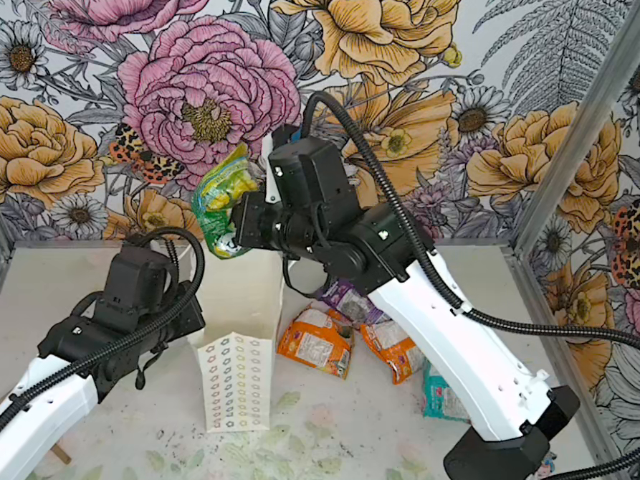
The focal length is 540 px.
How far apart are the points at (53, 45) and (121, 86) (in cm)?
12.8
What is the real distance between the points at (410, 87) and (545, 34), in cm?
22.7
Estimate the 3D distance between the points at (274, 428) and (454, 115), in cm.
67.7
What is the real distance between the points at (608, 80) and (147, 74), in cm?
80.9
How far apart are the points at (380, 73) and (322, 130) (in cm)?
14.6
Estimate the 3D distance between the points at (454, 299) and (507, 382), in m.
0.086
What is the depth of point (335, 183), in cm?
52.5
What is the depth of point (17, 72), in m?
0.966
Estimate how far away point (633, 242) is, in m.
0.935
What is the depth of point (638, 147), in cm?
91.9
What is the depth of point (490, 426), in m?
0.499
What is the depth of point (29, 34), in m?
0.917
